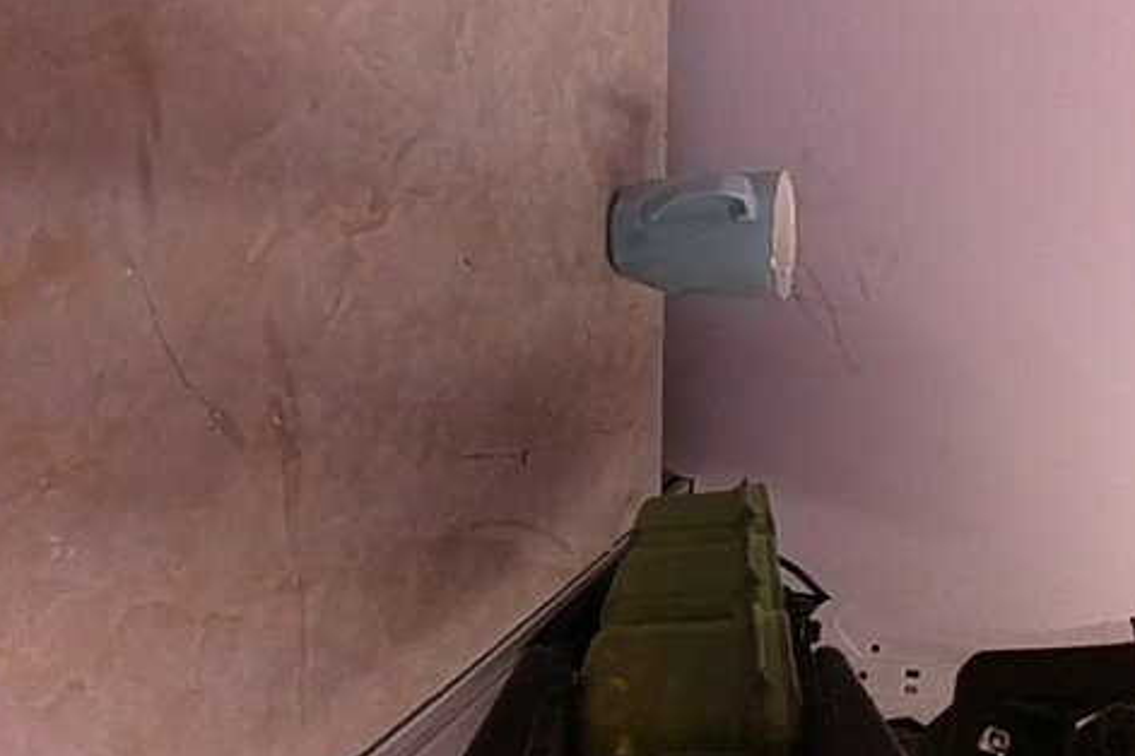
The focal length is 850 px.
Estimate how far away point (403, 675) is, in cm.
32.8
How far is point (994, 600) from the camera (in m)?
0.68
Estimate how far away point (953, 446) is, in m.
0.69
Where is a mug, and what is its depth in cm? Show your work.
Position in the image: (712, 232)
Opposite edges: (702, 176), (702, 292)
Span in the image = 292 - 176 = 116 px
Real span ~ 7.4 cm
Distance from the camera = focal length * real span / span in the image = 850 * 7.4 / 116 = 54.2 cm
